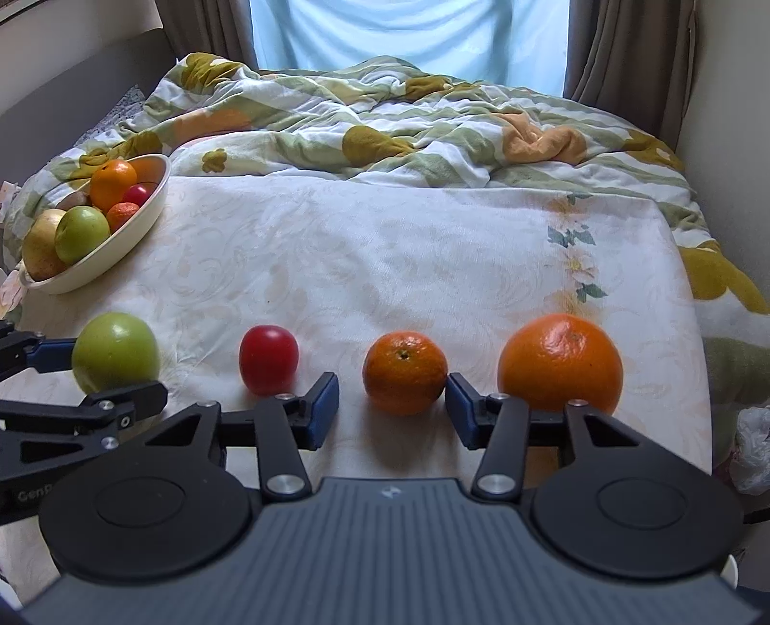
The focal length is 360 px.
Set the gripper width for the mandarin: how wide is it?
Approximately 3.5 cm.
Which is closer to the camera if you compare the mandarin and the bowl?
The mandarin, by the look of it.
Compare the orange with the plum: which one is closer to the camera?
the orange
